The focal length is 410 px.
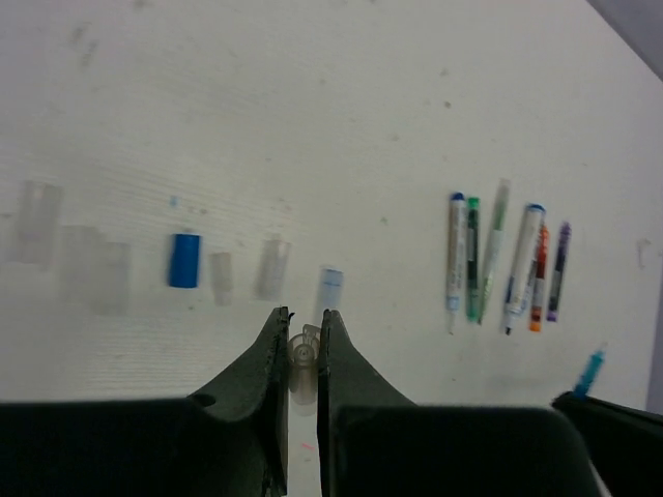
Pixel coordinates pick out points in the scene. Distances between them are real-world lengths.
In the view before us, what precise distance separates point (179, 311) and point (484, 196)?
29.1 centimetres

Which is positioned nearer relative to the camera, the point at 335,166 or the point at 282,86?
the point at 282,86

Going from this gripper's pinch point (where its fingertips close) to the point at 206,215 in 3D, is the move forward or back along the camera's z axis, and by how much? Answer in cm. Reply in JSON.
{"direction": "forward", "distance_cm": 9.7}

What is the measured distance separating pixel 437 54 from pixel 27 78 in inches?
11.53

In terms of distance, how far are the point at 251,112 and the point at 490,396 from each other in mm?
349

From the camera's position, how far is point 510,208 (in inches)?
16.11

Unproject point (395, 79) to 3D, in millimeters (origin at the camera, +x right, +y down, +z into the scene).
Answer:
(46, -137, 320)

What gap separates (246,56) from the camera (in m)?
0.253

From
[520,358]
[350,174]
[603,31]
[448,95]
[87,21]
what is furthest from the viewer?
[603,31]

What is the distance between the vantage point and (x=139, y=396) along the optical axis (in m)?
0.228

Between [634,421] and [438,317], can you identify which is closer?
[634,421]

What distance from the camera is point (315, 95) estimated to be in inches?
11.09

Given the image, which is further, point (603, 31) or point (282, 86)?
point (603, 31)

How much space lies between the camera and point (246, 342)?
0.860 ft

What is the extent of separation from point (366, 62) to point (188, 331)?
230 mm

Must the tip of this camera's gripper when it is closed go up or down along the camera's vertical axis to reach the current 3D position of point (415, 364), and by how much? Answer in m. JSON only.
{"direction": "down", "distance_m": 0.073}

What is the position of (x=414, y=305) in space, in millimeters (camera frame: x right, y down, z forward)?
(65, 46, 343)

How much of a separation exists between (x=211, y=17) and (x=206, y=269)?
15.2cm

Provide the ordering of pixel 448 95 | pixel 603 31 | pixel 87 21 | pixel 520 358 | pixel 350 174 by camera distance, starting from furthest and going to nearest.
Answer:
pixel 603 31 → pixel 520 358 → pixel 448 95 → pixel 350 174 → pixel 87 21

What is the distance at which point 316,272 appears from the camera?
0.946ft

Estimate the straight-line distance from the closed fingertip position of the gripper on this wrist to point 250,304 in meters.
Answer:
0.125

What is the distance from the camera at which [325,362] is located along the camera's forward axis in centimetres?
9.7

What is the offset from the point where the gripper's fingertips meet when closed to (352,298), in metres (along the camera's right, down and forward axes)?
(0.019, 0.011, 0.159)

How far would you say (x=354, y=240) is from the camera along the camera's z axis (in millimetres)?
306

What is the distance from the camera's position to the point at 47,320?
8.01 inches

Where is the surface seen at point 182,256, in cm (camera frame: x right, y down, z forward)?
(-8.8, 0.3, 22.8)

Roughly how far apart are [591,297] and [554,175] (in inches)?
6.93
